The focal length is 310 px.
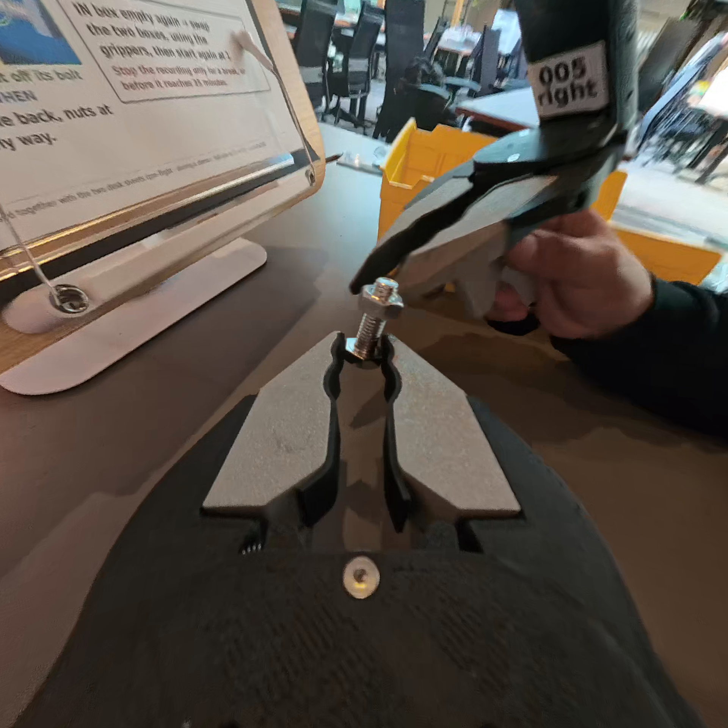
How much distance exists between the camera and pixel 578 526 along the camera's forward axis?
61 millimetres

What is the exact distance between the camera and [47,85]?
0.128 metres

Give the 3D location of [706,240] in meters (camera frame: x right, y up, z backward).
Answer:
(3.152, 1.140, -2.813)

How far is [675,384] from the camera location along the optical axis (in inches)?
9.23

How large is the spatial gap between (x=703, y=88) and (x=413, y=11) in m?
5.555

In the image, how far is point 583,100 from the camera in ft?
0.541

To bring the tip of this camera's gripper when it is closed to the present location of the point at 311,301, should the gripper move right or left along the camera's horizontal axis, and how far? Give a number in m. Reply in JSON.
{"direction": "left", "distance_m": 0.049}

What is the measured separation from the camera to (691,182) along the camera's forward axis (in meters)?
4.198

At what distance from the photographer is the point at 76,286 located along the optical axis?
122 millimetres

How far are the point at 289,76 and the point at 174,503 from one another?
326mm

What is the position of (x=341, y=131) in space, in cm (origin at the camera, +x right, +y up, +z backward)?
(-5.0, 52.9, -69.4)

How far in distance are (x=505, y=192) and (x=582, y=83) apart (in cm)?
7.4

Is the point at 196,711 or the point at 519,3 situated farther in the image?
the point at 519,3

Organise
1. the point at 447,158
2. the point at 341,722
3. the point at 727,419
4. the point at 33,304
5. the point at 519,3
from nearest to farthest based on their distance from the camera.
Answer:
1. the point at 341,722
2. the point at 33,304
3. the point at 519,3
4. the point at 727,419
5. the point at 447,158

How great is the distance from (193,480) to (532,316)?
23.6cm

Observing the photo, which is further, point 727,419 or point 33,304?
point 727,419

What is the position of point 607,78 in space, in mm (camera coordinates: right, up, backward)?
(121, 141, -151)

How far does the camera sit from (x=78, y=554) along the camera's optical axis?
0.142m

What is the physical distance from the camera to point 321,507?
0.245ft

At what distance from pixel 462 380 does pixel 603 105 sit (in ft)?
0.592

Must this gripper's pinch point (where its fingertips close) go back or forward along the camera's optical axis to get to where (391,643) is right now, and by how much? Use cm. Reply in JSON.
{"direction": "back", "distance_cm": 10.9}

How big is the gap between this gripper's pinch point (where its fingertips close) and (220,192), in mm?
134

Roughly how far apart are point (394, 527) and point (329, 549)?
37mm

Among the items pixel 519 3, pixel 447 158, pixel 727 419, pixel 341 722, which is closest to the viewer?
pixel 341 722

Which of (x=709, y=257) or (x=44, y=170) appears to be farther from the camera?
(x=709, y=257)

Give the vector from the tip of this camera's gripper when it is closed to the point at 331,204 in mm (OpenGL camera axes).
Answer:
(-45, 211, -280)

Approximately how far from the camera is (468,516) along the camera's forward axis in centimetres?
6.3
